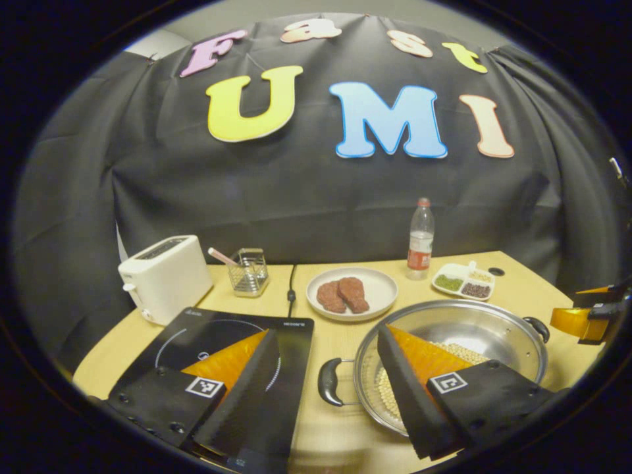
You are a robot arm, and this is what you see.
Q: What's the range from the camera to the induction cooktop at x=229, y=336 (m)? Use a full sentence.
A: Looking through the camera, the induction cooktop at x=229, y=336 is about 0.287m away.
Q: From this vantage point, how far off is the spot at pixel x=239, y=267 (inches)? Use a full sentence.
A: Looking through the camera, the spot at pixel x=239, y=267 is about 19.0in away.
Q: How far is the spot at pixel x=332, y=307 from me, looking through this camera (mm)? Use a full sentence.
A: From the lens, the spot at pixel x=332, y=307 is about 409mm away.
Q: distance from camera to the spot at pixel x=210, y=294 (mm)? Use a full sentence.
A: The spot at pixel x=210, y=294 sits 512mm from the camera.
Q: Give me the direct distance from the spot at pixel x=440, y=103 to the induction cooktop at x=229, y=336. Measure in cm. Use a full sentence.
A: In the real scene, the spot at pixel x=440, y=103 and the induction cooktop at x=229, y=336 are separated by 90.9cm, point to point.
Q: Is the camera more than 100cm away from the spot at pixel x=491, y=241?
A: No.
